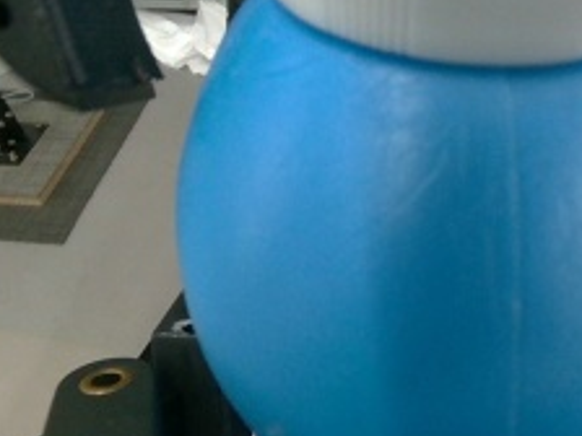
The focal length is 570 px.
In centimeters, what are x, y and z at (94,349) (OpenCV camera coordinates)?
(-38.9, 26.5, 117.1)

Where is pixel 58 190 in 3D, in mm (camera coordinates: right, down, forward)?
(-585, -67, 1517)

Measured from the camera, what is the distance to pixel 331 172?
2.02 inches

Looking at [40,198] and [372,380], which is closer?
[372,380]

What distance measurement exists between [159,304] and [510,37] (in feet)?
4.039

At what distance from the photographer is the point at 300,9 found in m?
0.051

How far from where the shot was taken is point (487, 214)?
0.156 feet

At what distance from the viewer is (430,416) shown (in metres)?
0.053

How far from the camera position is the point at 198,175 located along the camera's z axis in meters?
0.063

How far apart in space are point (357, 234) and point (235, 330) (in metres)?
0.019

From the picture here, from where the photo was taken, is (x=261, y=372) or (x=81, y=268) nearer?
(x=261, y=372)

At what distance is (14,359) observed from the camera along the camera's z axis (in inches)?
46.38

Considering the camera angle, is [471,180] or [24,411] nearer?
[471,180]

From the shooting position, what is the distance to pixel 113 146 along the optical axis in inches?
63.99

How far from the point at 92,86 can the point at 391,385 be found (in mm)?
50

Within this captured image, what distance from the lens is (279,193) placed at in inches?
2.15

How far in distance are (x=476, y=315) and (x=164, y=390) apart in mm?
52

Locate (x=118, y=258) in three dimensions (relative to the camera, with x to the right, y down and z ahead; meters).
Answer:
(-0.388, 0.093, 1.335)

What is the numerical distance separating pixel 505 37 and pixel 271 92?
0.022m

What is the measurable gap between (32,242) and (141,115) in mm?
507

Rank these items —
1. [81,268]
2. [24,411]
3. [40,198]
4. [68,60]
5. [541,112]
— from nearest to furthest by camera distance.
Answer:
[541,112]
[68,60]
[24,411]
[81,268]
[40,198]

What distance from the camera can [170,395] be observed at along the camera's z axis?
0.277 feet

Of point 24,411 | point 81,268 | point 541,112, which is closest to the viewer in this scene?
point 541,112
